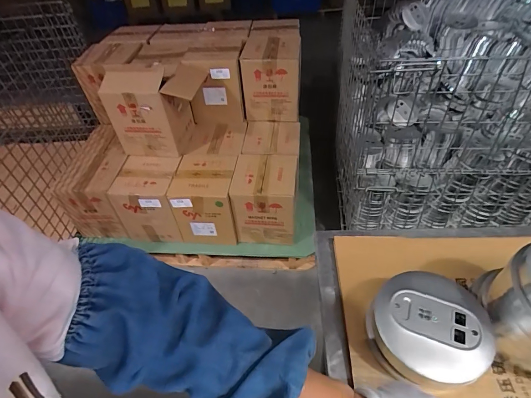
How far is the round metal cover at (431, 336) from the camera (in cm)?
40.6
